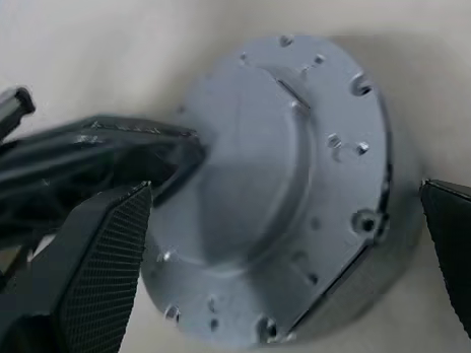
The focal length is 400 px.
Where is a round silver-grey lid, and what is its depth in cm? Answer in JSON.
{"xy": [274, 184], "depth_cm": 10.0}
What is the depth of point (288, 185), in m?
0.097
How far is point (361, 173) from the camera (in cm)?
9.1
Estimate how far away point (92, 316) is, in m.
0.064
